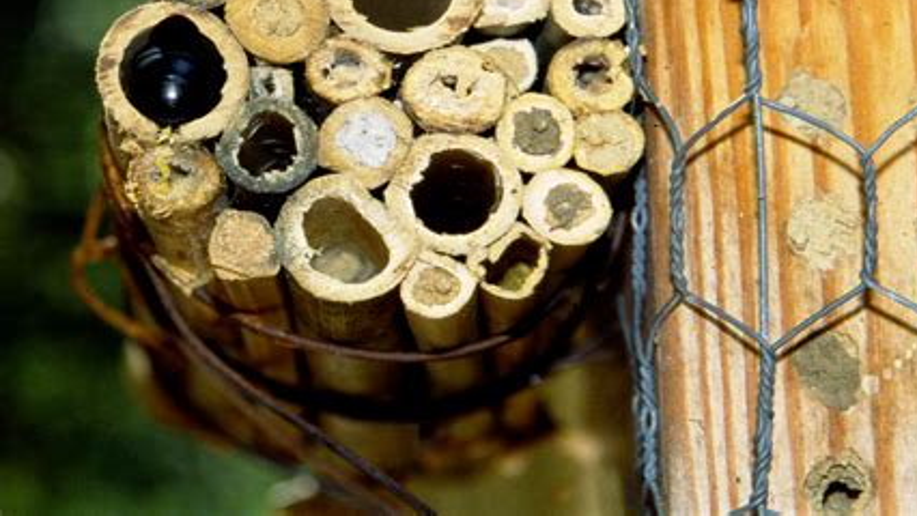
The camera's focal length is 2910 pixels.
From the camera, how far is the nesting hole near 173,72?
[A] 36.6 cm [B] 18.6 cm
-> A
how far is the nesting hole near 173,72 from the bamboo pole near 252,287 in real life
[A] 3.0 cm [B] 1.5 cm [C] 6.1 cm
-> A
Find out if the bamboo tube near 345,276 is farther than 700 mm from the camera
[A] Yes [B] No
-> B
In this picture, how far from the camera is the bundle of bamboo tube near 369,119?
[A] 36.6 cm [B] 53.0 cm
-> A
